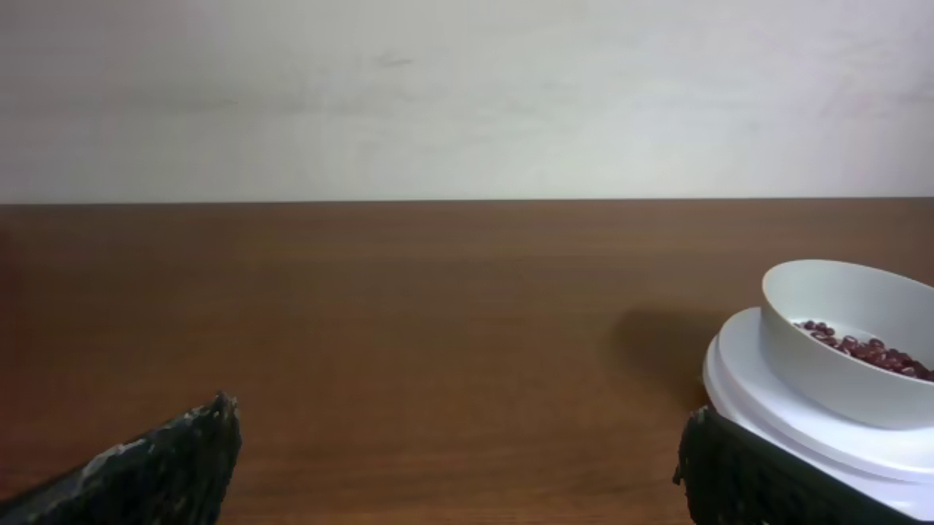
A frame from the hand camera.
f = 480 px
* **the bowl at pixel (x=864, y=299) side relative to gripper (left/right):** right
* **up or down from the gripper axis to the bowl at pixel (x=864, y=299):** down
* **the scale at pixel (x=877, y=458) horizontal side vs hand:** right
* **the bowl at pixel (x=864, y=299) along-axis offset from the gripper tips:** 208 mm
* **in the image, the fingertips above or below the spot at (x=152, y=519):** above
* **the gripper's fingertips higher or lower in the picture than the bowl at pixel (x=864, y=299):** lower
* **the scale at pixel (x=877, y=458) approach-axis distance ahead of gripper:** 109 mm
